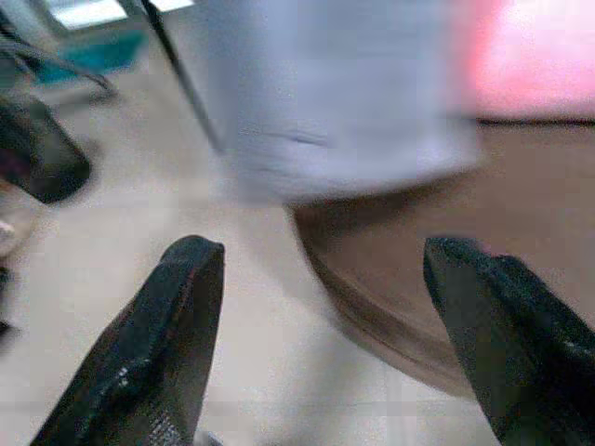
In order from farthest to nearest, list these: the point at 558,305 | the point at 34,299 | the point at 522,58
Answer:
the point at 34,299 > the point at 522,58 > the point at 558,305

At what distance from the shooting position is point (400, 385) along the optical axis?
0.690 metres

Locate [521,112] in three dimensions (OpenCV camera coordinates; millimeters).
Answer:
(257, -121, 433)

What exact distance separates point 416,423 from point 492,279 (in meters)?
0.682

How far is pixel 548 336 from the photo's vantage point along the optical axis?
6.2 centimetres

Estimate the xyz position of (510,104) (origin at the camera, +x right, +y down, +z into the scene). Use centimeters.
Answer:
(24.4, -13.0, 43.1)

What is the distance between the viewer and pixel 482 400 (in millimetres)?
82

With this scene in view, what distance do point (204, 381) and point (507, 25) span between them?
512 mm

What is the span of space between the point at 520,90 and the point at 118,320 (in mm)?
484

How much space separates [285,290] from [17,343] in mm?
640

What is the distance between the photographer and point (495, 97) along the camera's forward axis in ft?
1.417

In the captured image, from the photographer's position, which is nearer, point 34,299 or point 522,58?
point 522,58

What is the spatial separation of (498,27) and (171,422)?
1.711 ft

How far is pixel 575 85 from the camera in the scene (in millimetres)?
411

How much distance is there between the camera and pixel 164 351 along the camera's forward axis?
0.061 meters

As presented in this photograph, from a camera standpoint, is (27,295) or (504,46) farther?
(27,295)

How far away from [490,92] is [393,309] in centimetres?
27.0

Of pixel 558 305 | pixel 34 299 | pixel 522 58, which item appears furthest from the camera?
pixel 34 299

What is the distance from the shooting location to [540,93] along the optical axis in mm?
420

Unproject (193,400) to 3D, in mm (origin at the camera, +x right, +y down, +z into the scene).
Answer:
(-21, 37, 76)

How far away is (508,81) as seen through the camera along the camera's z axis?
427 millimetres

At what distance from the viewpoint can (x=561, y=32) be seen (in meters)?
0.422

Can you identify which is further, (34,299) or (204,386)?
(34,299)
